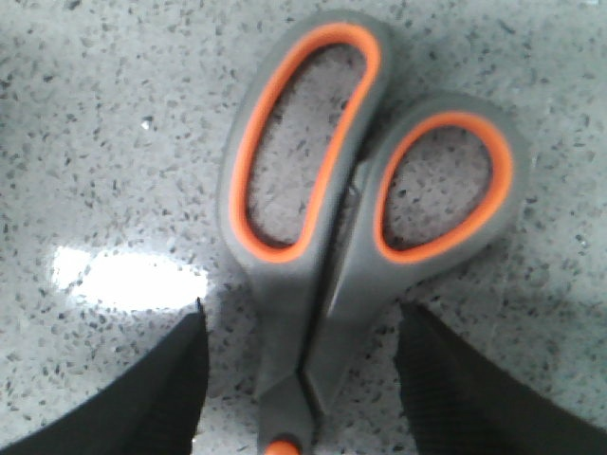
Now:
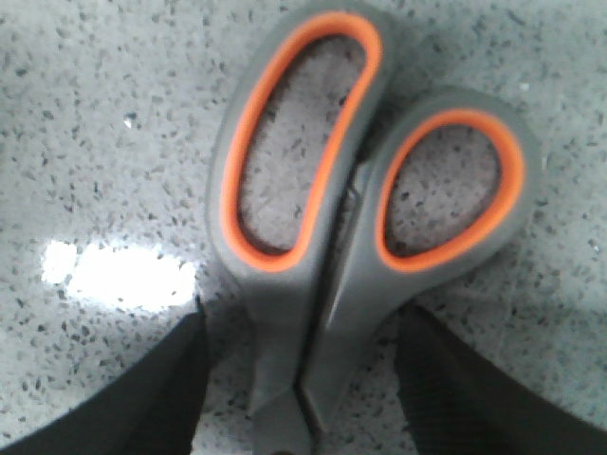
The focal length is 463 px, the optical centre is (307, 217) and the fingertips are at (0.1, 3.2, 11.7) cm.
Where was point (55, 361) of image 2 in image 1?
[74, 347]
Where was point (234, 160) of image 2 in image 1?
[243, 159]
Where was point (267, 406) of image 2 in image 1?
[272, 390]
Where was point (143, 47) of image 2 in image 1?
[160, 56]
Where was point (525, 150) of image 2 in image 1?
[515, 150]
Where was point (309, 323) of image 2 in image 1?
[311, 312]
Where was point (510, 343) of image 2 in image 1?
[502, 332]
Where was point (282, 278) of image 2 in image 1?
[286, 269]
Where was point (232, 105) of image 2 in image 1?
[242, 109]
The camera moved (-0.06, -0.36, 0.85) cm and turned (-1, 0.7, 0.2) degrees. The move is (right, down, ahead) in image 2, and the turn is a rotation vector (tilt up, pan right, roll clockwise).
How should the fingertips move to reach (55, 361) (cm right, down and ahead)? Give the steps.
Match in image 1: (74, 347)
Lens distortion: small
With the camera's turn undone = (74, 347) rotated by (1, -0.7, -0.2) degrees = (68, 340)
Parallax in y = 340 - 361 = -21 px
Pixels from centre = 340 - 217 = 123 px
Depth = (focal length * move down - pixels from centre * move ahead) / parallax = (463 * (-0.36) - 123 * 0.85) / (-21) = (-166.68 - 104.55) / (-21) = -271.23 / (-21) = 12.9 cm
Right of the camera = (x - centre x) * depth / focal length = (55 - 307) * 12.9 / 463 = -7.0 cm
Down from the camera = (y - centre y) * depth / focal length = (361 - 217) * 12.9 / 463 = 4.0 cm
Offset = (right, down, depth) - fingertips = (-7.0, 4.0, 12.9) - (0.1, 3.2, 11.7) = (-7.1, 0.8, 1.2) cm
If I closed now, would that point be between the fingertips? no
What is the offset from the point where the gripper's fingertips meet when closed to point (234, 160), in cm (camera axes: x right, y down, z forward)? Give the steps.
Match in image 1: (243, 159)
Lens distortion: small
With the camera's turn undone = (243, 159) rotated by (1, -0.7, -0.2) degrees = (237, 151)
Parallax in y = 151 - 160 = -9 px, too small to triangulate
Depth ~ 11.5 cm
Right of the camera = (x - centre x) * depth / focal length = (234 - 307) * 11.5 / 463 = -1.8 cm
Down from the camera = (y - centre y) * depth / focal length = (160 - 217) * 11.5 / 463 = -1.4 cm
Offset = (right, down, depth) - fingertips = (-1.8, -1.4, 11.5) - (0.1, 3.2, 11.7) = (-1.9, -4.6, -0.2) cm
If I closed now, would that point be between the fingertips? no
